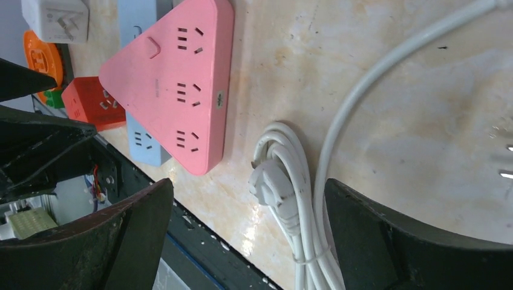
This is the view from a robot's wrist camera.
### Compared with the blue strip at (182, 250), does the pink triangular power strip at (164, 77) need the focus ring turned more toward minimum focus?
yes

### Suppose a check flags an error unless the pink triangular power strip at (164, 77) sits right of the gripper from the camera's view. Would the check pass?
no

### To push the blue strip at (182, 250) away from the gripper, which side of it should your hand go on, left or right, as seen from the camera?
right

### Reading the camera's view from left to right, is the gripper reached after the pink triangular power strip at (164, 77)?
yes

### Sorting items by how far they are from the camera, farthest first, does the blue strip at (182, 250) come after the pink triangular power strip at (164, 77)?
no

